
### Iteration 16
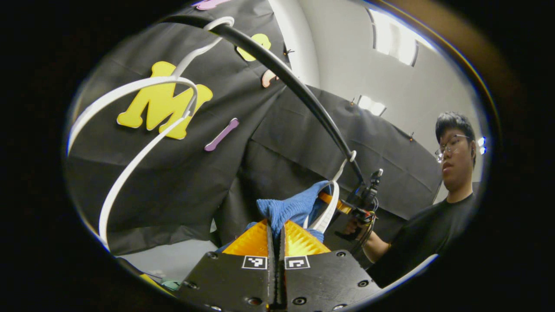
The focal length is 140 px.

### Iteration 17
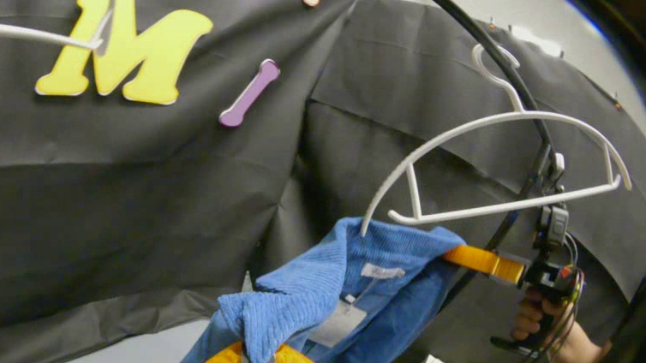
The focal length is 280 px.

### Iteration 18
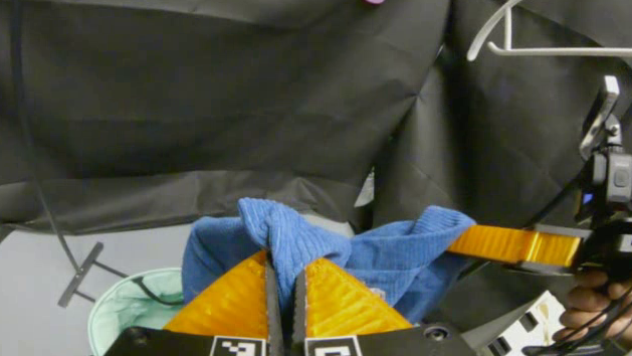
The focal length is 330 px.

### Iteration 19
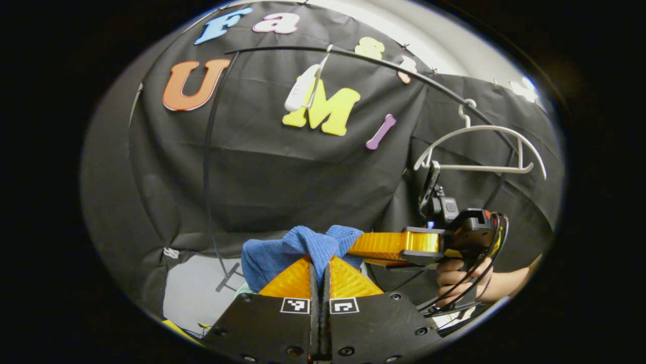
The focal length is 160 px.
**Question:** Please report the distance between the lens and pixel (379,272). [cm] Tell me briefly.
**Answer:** Approximately 120.6 centimeters.

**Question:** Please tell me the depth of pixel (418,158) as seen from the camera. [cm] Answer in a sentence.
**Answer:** I'd say 91.8 centimeters.

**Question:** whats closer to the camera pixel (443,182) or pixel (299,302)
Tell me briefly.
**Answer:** Pixel (299,302), by the look of it.

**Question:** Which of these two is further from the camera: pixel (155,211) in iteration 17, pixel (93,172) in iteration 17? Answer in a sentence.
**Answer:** Pixel (155,211) in iteration 17 is more distant.

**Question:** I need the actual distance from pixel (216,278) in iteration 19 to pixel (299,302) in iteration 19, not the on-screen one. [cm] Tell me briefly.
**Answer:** Around 124.4 centimeters.

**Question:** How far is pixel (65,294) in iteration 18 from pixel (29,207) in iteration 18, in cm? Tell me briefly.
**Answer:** Somewhere around 36.6 centimeters.

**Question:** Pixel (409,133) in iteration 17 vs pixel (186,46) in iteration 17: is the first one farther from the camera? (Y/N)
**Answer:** Y

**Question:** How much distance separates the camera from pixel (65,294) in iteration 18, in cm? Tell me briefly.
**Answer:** 80.0 centimeters from the camera.

